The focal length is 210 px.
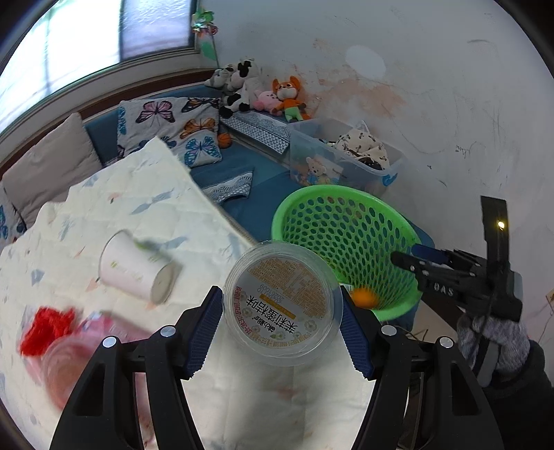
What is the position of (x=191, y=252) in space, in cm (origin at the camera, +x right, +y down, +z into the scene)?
(-11.7, 2.3, 28.1)

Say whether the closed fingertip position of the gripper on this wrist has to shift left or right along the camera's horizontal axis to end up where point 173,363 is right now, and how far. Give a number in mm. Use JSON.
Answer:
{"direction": "left", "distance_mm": 36}

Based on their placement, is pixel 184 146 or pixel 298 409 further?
pixel 184 146

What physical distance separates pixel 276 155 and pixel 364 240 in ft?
2.407

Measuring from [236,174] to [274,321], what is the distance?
920mm

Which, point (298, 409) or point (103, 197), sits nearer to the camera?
point (298, 409)

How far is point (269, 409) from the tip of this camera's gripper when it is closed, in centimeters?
14.4

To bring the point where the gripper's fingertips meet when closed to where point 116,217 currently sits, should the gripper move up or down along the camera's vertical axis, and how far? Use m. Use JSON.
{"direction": "up", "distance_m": 0.067}

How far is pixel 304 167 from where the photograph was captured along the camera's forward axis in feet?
2.801

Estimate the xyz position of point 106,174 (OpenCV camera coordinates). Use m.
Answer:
(-0.404, -0.146, 0.374)

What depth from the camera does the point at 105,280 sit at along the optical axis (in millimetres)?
193

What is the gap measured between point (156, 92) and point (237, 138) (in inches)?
26.03

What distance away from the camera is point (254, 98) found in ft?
3.372

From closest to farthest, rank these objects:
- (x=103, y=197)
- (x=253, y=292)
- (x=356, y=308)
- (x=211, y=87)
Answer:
(x=356, y=308)
(x=253, y=292)
(x=103, y=197)
(x=211, y=87)

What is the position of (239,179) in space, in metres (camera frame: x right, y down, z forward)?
(-0.158, -0.245, 0.900)

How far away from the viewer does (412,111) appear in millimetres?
619

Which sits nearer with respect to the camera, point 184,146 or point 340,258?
point 340,258

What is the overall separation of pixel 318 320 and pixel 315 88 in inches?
44.26

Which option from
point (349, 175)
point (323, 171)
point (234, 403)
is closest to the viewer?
point (234, 403)

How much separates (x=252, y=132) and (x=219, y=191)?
0.429m

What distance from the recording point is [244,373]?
18.7 centimetres

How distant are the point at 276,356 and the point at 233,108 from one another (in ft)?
4.218

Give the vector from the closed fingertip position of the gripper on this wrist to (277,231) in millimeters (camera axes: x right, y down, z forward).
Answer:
(3, -41, 175)

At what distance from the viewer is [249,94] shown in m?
1.020

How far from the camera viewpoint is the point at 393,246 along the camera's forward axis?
0.389 metres

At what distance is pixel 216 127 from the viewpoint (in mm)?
1115

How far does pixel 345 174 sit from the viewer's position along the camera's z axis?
2.349ft
